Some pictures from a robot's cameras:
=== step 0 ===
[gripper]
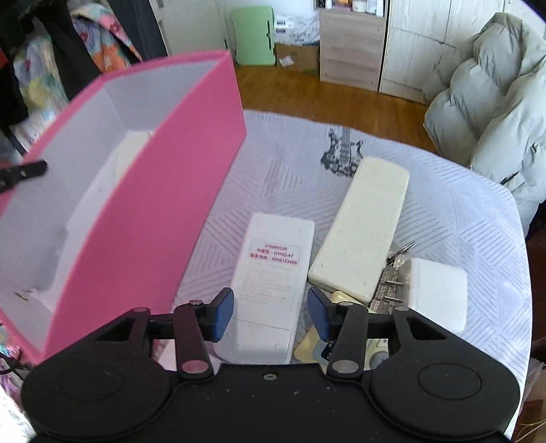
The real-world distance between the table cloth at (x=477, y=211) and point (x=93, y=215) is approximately 45.0 cm.
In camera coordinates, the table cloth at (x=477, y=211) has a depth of 21.5 cm.
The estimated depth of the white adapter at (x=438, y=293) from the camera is 15.5 cm.
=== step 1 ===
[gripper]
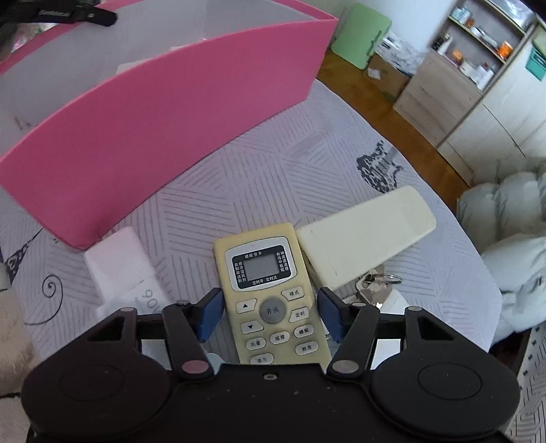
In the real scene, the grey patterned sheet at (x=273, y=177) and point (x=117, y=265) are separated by 14.9 cm, point to point.
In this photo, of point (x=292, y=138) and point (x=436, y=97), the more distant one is point (x=436, y=97).
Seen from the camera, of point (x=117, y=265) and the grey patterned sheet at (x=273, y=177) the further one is the grey patterned sheet at (x=273, y=177).
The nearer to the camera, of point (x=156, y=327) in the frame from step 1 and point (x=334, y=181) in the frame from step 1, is point (x=156, y=327) in the frame from step 1.
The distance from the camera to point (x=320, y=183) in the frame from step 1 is 23.3 cm.
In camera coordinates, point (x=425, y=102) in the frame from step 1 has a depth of 134.7 cm.
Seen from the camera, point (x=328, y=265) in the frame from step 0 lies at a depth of 17.5 cm.
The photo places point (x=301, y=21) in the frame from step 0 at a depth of 135.7 cm.
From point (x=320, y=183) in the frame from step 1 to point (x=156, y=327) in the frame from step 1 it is 19.2 cm.
